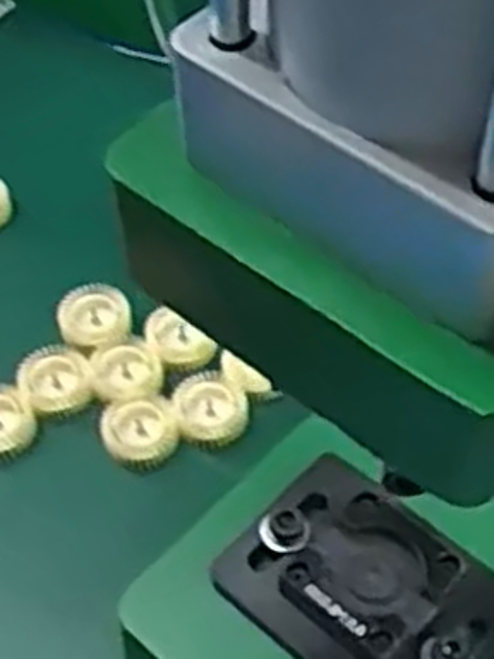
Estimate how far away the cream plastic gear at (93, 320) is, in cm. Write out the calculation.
Opposite edges: (55, 315), (132, 316)
Physical size ≈ 3.5 cm
Apparent size = √((132 - 55)² + (316 - 315)²) = 77 px
Focal length ≈ 1170 px
Distance = focal length × physical size / apparent size = 1170 × 3.5 / 77 = 53.2 cm
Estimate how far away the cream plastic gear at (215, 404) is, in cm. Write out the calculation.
Opposite edges: (172, 403), (249, 403)
Physical size ≈ 3.3 cm
Apparent size = 249 - 172 = 77 px
Distance = focal length × physical size / apparent size = 1170 × 3.3 / 77 = 50.1 cm
